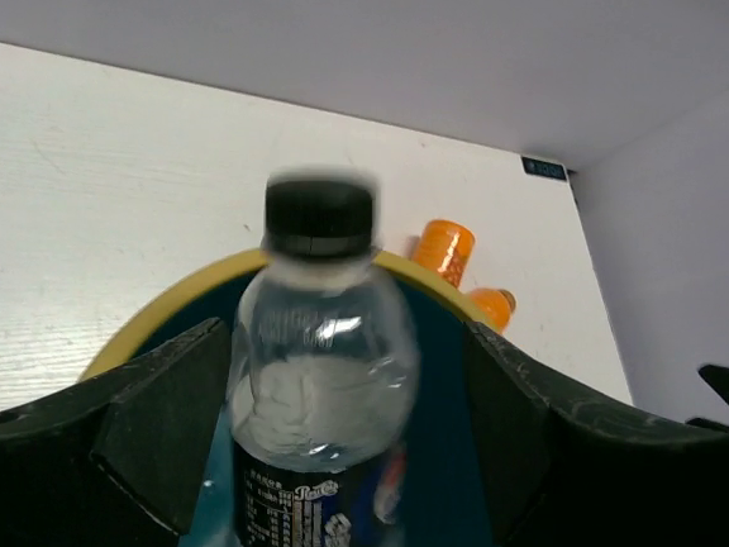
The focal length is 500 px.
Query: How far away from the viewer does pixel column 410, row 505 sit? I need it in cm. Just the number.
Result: 34
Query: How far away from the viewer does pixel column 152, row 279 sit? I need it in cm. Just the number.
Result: 46
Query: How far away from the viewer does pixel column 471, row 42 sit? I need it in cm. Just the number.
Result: 56
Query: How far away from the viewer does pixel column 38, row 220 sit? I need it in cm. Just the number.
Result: 43
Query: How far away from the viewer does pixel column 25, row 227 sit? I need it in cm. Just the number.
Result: 42
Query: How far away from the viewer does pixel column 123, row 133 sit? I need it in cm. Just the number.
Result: 49
